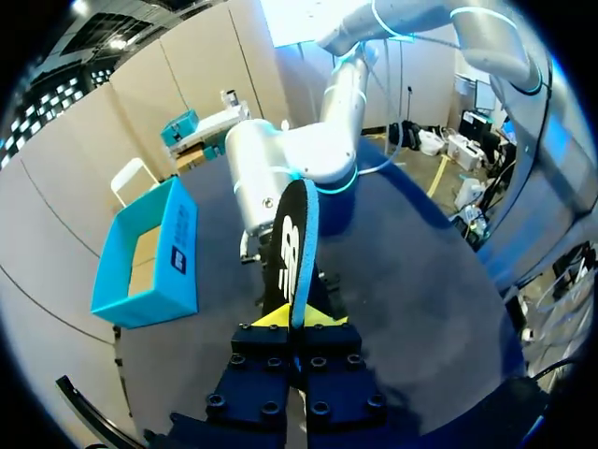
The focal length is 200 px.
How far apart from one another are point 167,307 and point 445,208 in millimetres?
1803

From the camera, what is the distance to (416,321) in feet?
0.945

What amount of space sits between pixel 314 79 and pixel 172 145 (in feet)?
4.590

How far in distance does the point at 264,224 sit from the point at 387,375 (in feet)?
1.061

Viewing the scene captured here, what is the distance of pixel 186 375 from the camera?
11.20 inches

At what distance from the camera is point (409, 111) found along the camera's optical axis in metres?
1.789

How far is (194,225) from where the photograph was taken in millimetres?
531

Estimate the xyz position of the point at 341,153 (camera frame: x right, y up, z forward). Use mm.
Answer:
(64, 109, 266)

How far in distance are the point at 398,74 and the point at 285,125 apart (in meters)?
2.184

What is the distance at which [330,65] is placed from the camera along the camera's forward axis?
1345 mm

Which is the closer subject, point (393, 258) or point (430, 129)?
point (393, 258)

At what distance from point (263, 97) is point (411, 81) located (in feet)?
5.458

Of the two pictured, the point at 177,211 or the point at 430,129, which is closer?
the point at 177,211

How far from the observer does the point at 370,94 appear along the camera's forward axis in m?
1.642

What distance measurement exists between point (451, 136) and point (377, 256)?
2295mm

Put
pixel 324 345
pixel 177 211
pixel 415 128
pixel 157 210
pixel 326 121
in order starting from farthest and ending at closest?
pixel 415 128, pixel 157 210, pixel 177 211, pixel 326 121, pixel 324 345

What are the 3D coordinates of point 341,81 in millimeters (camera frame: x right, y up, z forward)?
(98, 328, 342)

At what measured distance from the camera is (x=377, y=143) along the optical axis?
1.954m

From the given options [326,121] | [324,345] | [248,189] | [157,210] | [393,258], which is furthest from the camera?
[157,210]

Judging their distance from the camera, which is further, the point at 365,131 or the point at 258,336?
the point at 365,131

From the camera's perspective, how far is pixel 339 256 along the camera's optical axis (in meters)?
0.403

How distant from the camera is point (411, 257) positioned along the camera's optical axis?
36.5 cm

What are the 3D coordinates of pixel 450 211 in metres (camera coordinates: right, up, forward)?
(1.255, 0.143, 1.256)
